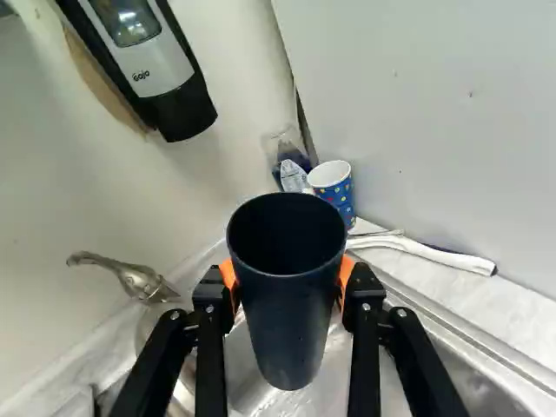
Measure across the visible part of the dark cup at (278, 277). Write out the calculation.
Real span ≈ 16.2 cm
Edges: (262, 373), (294, 192)
Span in the image = √((294 − 262)² + (373 − 192)²) = 184 px
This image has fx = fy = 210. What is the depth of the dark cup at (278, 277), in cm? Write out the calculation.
Depth = focal length × real span / span in the image = 210 × 16.2 / 184 = 18.5 cm
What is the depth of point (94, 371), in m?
0.395
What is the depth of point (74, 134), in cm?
29.1
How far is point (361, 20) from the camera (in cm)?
24.4
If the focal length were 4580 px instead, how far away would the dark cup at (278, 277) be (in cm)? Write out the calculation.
Depth = focal length × real span / span in the image = 4580 × 16.2 / 184 = 403.2 cm
